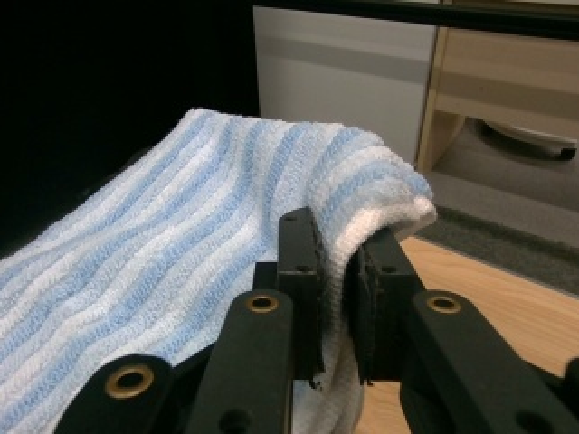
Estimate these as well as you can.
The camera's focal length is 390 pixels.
Question: Identify the one closer to the camera: the surface at (313, 98) or the surface at (28, 94).
Answer: surface at (28, 94)

Question: Which is further off, the surface at (440, 89) or the surface at (480, 326)?
Answer: surface at (440, 89)

Question: how far apart the surface at (28, 94) and the surface at (313, 98)
(Unit: centimetres) Digits only.
Answer: 93.7

Question: Find the depth of the surface at (0, 188). (Unit: centimetres) Digits only.
Answer: 120.7

Question: Could you estimate how far the surface at (306, 313) is from the camera? (Unit: centimetres) Digits only.
Answer: 7.9

Question: Tell me the distance from the viewpoint to the surface at (46, 67). (Unit: centimetres) Digits only.
Answer: 114.8

